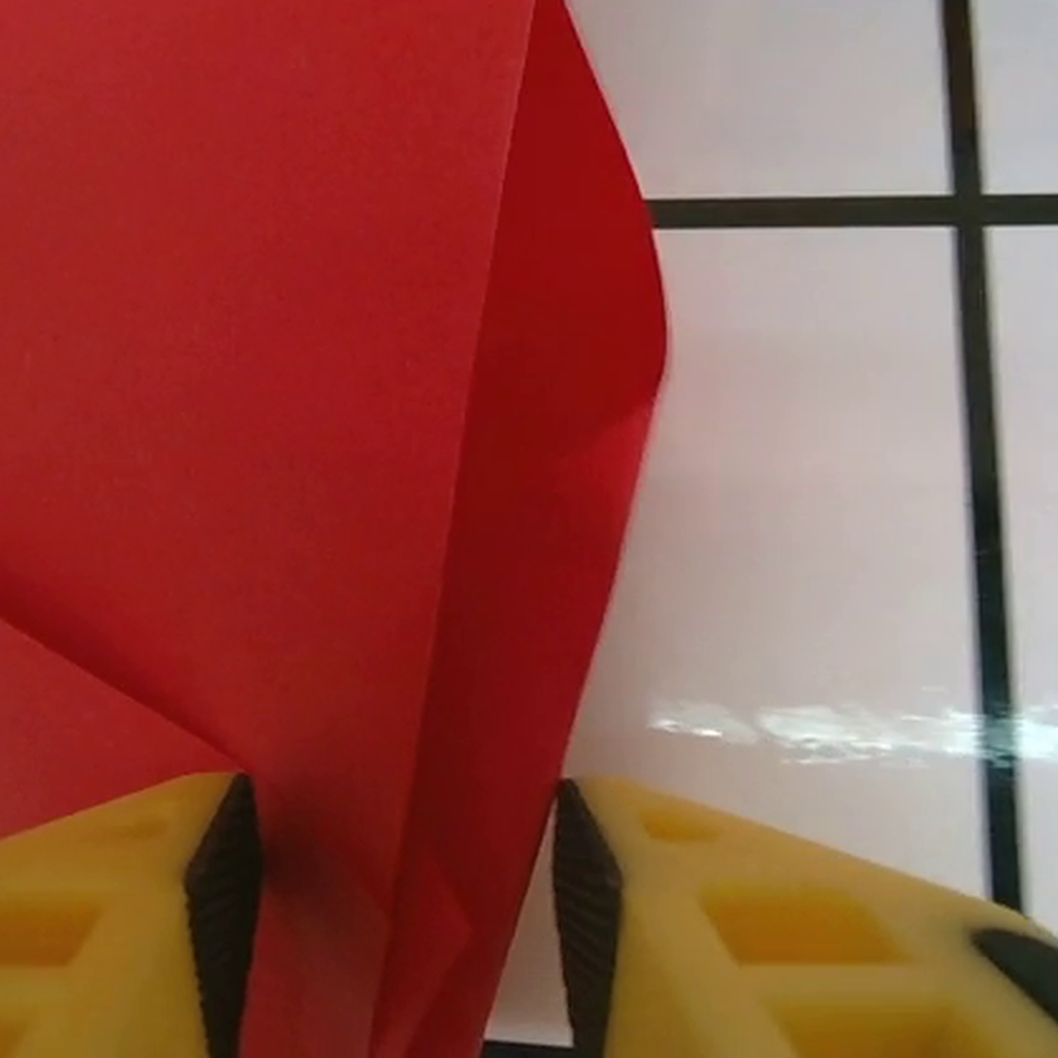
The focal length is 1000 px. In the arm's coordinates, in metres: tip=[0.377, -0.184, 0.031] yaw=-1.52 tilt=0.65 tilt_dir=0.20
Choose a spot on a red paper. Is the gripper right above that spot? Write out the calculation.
Red paper: pixel (276, 374)
Going straight down, the gripper lands at: (421, 797)
Gap right in the image ≈ -0.017 m
Gap up in the image ≈ 0.048 m
Image right, in the arm's axes = (cos(yaw), sin(yaw)) = (cos(-1.52), sin(-1.52)) = (0.051, -0.999)
Image up, in the arm's axes = (-sin(yaw), cos(yaw)) = (0.999, 0.051)
Move = gap right × image right + gap up × image up = -0.017 × (0.051, -0.999) + 0.048 × (0.999, 0.051) = (0.047, 0.019) m
Goal = tip + move = (0.377, -0.184) + (0.047, 0.019) = (0.424, -0.165) m
Distance to move = √(0.047² + 0.019²) = 0.051 m
Lined up (within 0.02 m)? 0.051 ≥ 0.02, so no
